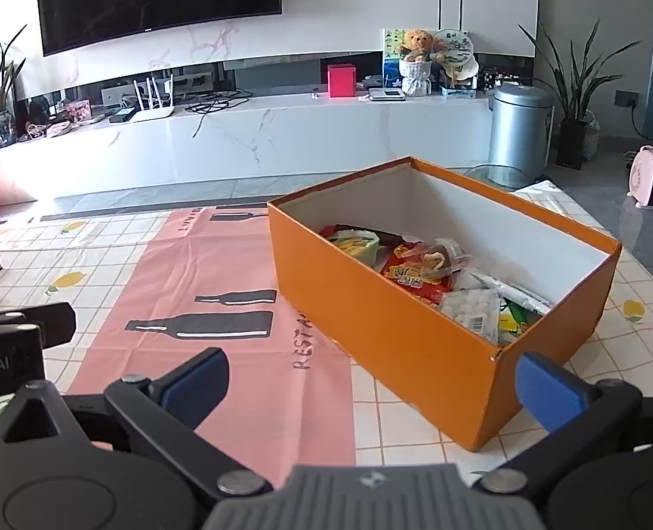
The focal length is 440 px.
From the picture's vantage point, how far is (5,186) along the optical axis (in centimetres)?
190.9

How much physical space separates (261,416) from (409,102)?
1643 mm

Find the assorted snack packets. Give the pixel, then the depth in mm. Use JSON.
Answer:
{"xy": [429, 281], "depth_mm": 479}

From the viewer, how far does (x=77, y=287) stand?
1.844 feet

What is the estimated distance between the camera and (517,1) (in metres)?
1.682

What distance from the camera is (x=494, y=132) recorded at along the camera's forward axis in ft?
5.525

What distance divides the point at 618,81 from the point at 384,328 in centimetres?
234.9

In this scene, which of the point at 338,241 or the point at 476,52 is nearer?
the point at 338,241

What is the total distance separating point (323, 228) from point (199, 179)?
1541mm

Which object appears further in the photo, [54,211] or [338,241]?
[54,211]

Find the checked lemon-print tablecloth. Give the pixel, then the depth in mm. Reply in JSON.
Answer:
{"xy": [650, 317], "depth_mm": 429}

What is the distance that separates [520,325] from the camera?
412 millimetres

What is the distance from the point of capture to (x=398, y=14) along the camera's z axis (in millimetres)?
1759

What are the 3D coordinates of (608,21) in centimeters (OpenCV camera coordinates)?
(140.0, -124.1, 168.7)

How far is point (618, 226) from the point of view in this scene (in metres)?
1.393

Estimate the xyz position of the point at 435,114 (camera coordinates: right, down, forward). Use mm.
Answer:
(450, -634, 1772)

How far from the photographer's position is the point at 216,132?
1809 millimetres

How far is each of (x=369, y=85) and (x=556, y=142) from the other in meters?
0.950

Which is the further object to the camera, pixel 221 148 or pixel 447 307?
pixel 221 148
